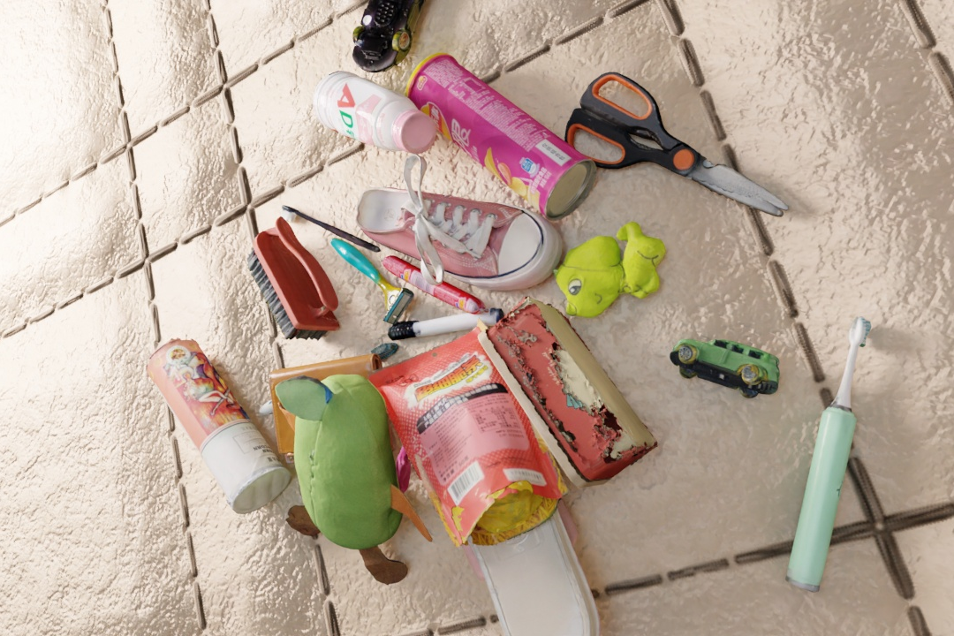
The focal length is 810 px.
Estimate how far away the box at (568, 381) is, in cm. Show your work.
Opposite edges: (506, 313), (622, 470)
Physical size parallel to the image plane ≈ 17.5 cm
Apparent size = √((622 - 506)² + (470 - 313)²) = 195 px
Distance from the camera = focal length × physical size / apparent size = 810 × 17.5 / 195 = 72.7 cm
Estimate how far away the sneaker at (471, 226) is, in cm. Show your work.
Opposite edges: (366, 191), (545, 279)
Physical size parallel to the image plane ≈ 20.1 cm
Apparent size = √((545 - 366)² + (279 - 191)²) = 199 px
Distance from the camera = focal length × physical size / apparent size = 810 × 20.1 / 199 = 81.8 cm
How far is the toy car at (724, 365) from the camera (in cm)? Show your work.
Opposite edges: (673, 348), (778, 382)
Physical size parallel to the image plane ≈ 9.4 cm
Apparent size = √((778 - 673)² + (382 - 348)²) = 110 px
Distance from the camera = focal length × physical size / apparent size = 810 × 9.4 / 110 = 69.2 cm
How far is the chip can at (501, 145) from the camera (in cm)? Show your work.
Opposite edges: (412, 72), (585, 199)
Physical size parallel to the image plane ≈ 21.4 cm
Apparent size = √((585 - 412)² + (199 - 72)²) = 215 px
Distance from the camera = focal length × physical size / apparent size = 810 × 21.4 / 215 = 80.6 cm
